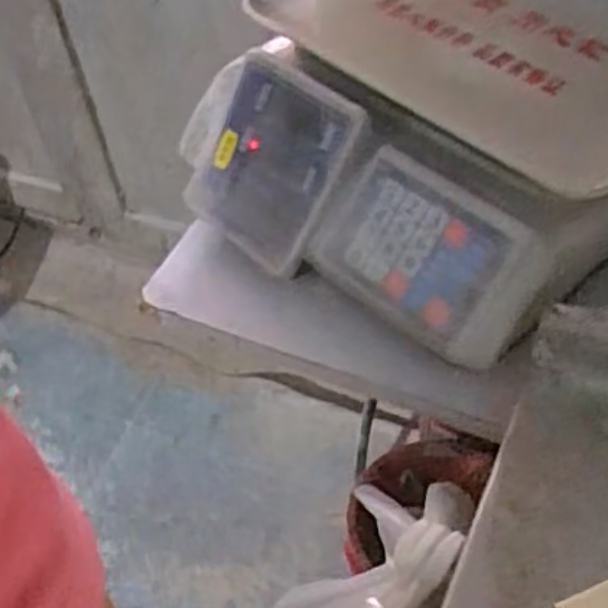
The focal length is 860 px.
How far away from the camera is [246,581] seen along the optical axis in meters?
1.319

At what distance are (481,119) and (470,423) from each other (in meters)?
0.214

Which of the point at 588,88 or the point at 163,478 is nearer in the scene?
the point at 588,88

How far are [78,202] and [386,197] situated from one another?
4.014 feet

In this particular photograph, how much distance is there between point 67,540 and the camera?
28.3 cm

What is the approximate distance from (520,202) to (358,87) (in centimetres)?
15.2

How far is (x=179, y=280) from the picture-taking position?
0.689 m

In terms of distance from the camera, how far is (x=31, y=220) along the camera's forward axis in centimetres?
180.7

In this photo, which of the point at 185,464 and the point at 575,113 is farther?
the point at 185,464

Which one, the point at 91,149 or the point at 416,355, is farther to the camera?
the point at 91,149

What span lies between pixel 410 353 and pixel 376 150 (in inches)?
5.68

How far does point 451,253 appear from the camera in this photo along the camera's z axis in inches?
22.53

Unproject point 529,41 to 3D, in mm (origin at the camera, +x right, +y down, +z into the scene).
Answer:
(159, -184, 621)

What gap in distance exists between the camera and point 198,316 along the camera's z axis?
662 millimetres

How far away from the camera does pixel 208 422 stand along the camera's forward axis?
4.976ft

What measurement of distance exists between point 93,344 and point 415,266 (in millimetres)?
1211

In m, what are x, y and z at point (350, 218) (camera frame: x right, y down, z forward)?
(0.033, -0.060, 0.612)

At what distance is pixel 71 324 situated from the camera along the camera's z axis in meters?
1.725

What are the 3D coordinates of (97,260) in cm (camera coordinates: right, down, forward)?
(-43.6, -9.0, 183.6)

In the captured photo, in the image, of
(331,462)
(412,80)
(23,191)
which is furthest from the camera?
(23,191)

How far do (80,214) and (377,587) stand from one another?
1361mm

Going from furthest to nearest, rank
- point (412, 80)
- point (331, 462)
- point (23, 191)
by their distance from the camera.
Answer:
point (23, 191) → point (331, 462) → point (412, 80)

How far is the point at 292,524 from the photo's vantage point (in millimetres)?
1384
